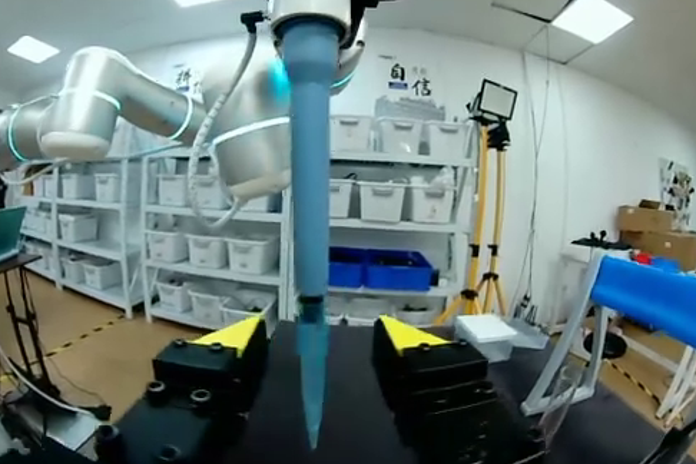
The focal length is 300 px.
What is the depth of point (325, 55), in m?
0.076
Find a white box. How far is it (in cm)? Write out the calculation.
Position in the image: (381, 198)
Opposite edges: (361, 201), (403, 201)
Size in pixels = 403 - 361 = 42 px
Physical size ≈ 24.8 cm
Depth = focal length · physical size / size in pixels = 300 · 24.8 / 42 = 177.1 cm
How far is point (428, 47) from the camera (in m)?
2.283
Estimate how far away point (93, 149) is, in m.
0.358
